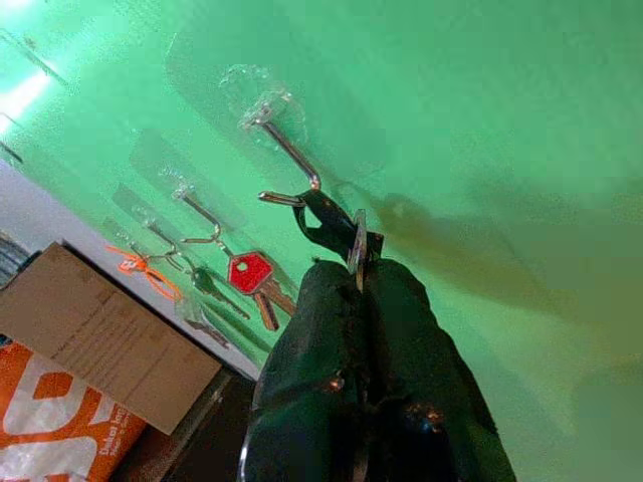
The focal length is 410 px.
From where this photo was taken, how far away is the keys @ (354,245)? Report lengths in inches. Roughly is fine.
About 4 inches from the camera.
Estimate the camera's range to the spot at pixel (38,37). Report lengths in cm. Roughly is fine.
I'd estimate 14 centimeters.
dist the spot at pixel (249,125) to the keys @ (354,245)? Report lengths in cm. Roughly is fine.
~4 centimeters
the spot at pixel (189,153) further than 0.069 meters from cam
Yes
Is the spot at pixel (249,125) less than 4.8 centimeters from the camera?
No
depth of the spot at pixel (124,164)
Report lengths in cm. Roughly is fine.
I'd estimate 20 centimeters.
